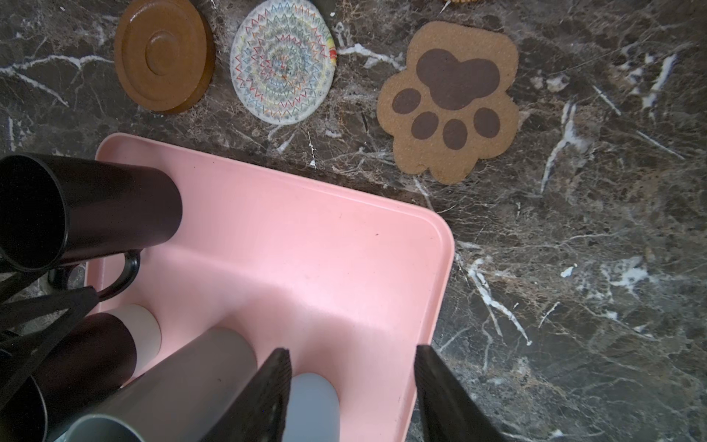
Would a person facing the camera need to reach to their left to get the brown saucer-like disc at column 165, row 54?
no
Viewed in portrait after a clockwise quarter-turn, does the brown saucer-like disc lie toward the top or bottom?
top
